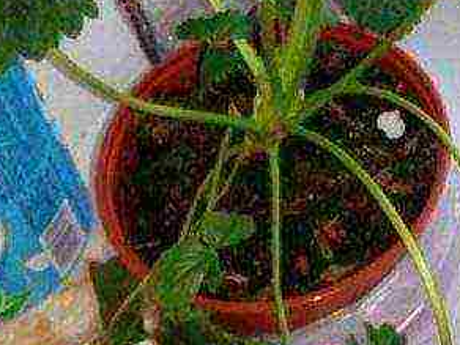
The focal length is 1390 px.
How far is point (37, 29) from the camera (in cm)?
40.5
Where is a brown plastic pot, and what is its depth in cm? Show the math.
Position in the image: (262, 309)
Opposite edges: (98, 199), (448, 174)
Size in pixels = √((448 − 98)² + (199 − 174)²) = 351 px
Real size ≈ 12.6 cm
Depth = focal length × real size ÷ size in pixels = 1390 × 12.6 ÷ 351 = 49.9 cm
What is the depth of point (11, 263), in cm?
48.4
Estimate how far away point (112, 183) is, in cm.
50.4
